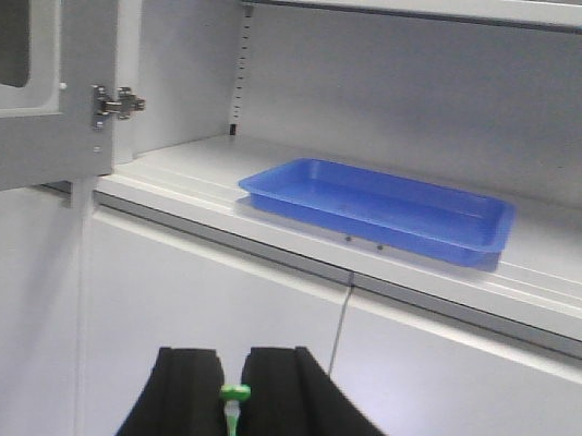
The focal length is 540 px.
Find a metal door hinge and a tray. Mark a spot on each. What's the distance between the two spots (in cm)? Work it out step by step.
Metal door hinge: at (106, 106), depth ≈ 77.7 cm
Tray: at (455, 226), depth ≈ 73.6 cm
Offset in the image plane ≈ 51.4 cm
Depth offset = 77.7 − 73.6 = 4.1 cm
Total distance = √(offset in the image plane² + depth offset²) = √(51.4² + 4.1²) = 51.6 cm
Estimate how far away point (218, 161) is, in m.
0.948
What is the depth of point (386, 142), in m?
1.020
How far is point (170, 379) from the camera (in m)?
0.110
